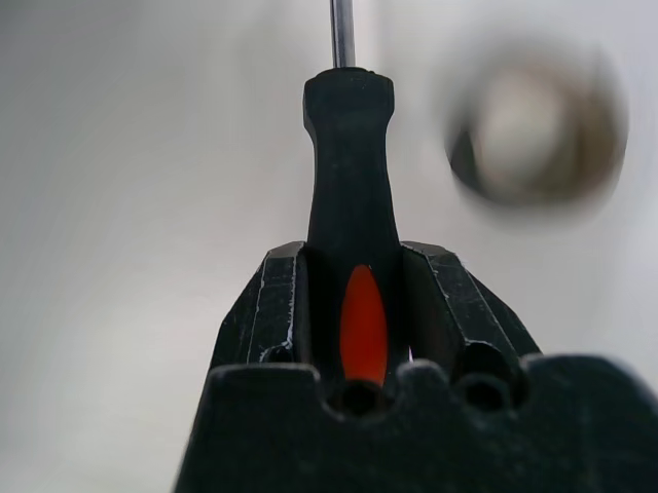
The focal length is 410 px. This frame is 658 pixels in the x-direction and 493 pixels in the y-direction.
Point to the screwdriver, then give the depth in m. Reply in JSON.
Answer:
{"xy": [349, 204], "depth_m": 0.093}

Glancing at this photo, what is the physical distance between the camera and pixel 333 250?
3.59 inches

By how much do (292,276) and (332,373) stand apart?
22 mm

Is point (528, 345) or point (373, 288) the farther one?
point (373, 288)

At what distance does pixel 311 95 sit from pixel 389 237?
0.04 meters

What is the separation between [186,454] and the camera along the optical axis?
5.0 cm

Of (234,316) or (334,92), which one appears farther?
(334,92)

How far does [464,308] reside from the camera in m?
0.07

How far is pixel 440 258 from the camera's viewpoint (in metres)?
0.09

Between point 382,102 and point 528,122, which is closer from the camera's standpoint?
point 382,102

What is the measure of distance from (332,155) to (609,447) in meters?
0.07

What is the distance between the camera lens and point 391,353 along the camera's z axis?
88 millimetres

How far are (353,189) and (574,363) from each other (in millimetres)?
55

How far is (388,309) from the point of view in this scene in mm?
89

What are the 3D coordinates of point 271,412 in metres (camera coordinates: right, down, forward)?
(-0.007, 0.022, 0.053)

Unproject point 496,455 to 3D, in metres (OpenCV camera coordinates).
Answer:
(0.020, 0.025, 0.048)

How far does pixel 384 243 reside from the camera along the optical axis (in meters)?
0.09

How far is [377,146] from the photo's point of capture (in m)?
0.10
